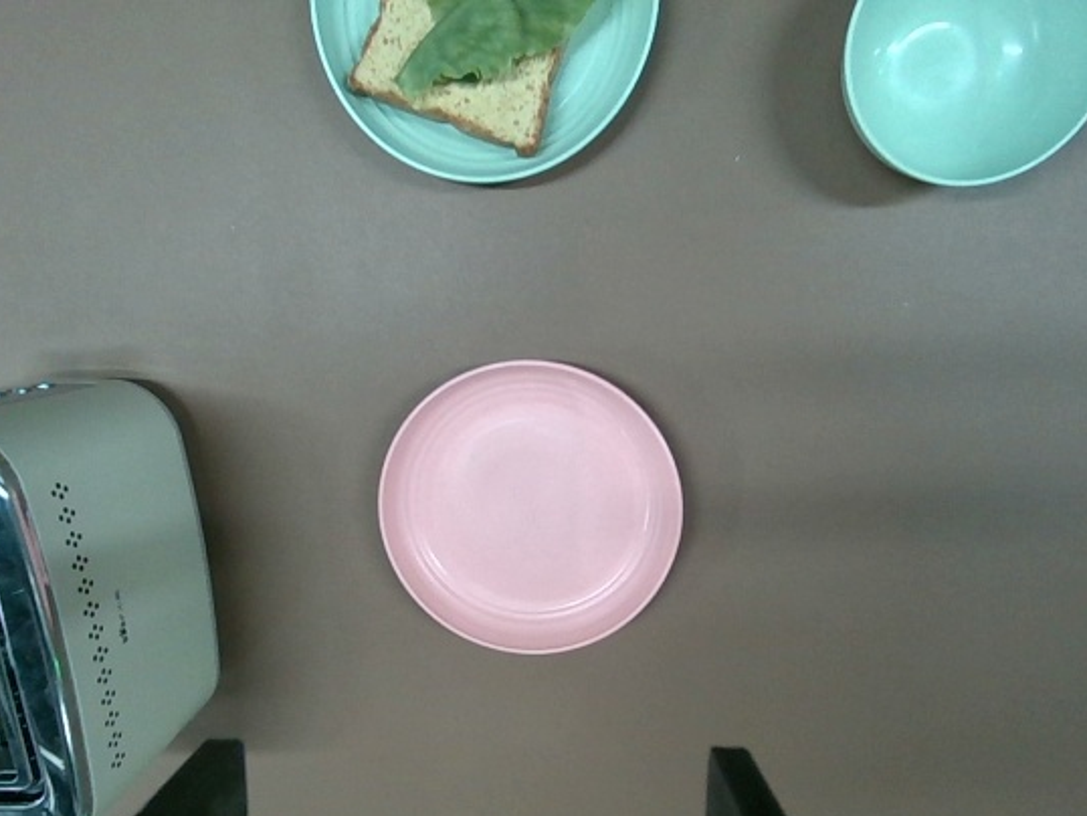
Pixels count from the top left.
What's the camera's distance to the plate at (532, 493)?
52.8 centimeters
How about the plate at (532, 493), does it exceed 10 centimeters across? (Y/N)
Y
